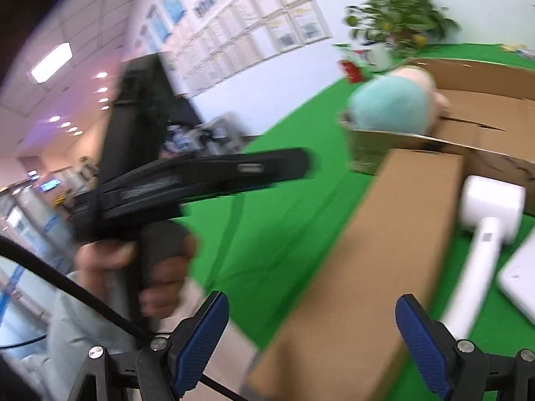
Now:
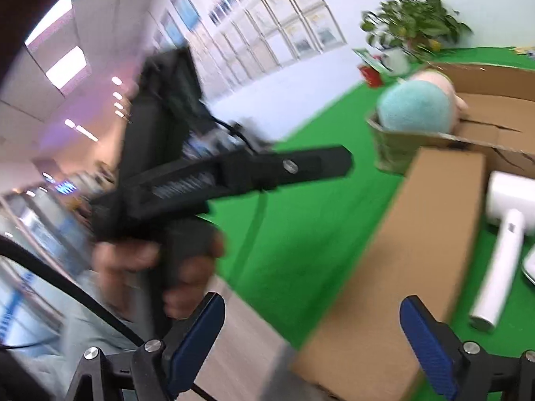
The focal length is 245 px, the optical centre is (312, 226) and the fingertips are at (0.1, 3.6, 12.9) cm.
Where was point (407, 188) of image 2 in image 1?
[375, 191]
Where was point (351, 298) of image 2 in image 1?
[315, 301]
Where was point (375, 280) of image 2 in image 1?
[339, 285]
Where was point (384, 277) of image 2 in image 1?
[348, 282]
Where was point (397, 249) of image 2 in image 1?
[363, 253]
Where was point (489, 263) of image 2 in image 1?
[461, 274]
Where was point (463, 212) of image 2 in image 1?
[434, 216]
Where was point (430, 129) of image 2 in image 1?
[404, 128]
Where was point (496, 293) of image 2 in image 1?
[467, 306]
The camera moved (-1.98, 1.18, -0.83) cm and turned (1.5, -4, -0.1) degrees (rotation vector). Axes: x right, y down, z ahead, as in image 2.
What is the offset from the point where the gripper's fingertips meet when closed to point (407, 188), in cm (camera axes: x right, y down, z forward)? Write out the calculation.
Same point in image 1: (375, 191)
Lens distortion: too large to triangulate
Estimated depth ≈ 23.3 cm
Right of the camera ≈ 9.6 cm
Down from the camera ≈ -3.8 cm
Offset = (right, down, depth) - fingertips = (9.6, -3.8, 23.3) - (0.1, 3.6, 12.9) = (9.5, -7.4, 10.4) cm
Would the fingertips close on that exact spot? no
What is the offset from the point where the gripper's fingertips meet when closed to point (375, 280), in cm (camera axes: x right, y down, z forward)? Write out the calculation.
Same point in image 1: (339, 285)
Lens distortion: too large to triangulate
Estimated depth ≈ 18.7 cm
Right of the camera ≈ 5.0 cm
Down from the camera ≈ 4.3 cm
Offset = (right, down, depth) - fingertips = (5.0, 4.3, 18.7) - (0.1, 3.6, 12.9) = (4.9, 0.7, 5.8) cm
Would the fingertips close on that exact spot? no
